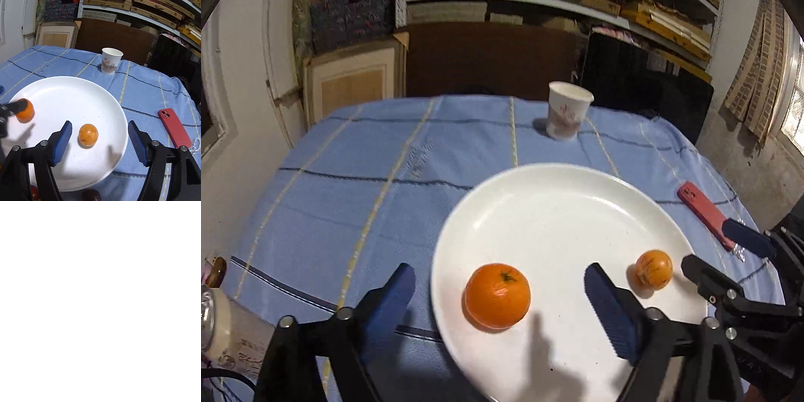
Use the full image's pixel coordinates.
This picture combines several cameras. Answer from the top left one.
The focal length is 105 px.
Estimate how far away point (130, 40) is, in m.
0.98
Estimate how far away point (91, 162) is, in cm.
14.8
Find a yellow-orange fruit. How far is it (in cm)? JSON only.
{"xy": [88, 137], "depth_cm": 15.2}
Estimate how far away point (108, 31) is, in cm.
98.0
